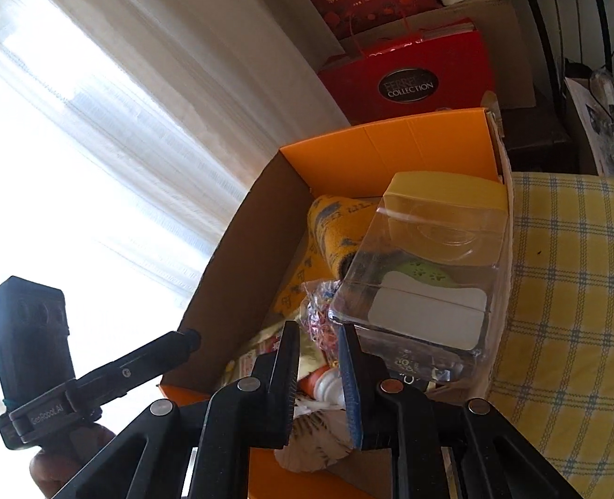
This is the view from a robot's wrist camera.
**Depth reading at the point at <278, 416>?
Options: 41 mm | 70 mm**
70 mm

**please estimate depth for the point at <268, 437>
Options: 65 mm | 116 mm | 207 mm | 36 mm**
65 mm

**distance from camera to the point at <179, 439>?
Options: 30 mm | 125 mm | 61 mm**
61 mm

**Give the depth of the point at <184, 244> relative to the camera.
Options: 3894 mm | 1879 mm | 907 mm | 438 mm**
438 mm

